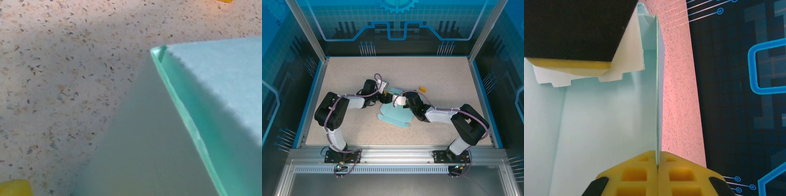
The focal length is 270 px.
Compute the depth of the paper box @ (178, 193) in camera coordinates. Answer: About 61 mm
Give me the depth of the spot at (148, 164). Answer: About 70 mm
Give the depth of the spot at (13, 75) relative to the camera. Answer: About 145 mm
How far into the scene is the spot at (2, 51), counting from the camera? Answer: About 147 mm
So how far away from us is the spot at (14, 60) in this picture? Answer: About 148 mm
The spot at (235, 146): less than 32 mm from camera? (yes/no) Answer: No
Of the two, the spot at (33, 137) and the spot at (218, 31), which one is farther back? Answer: The spot at (218, 31)
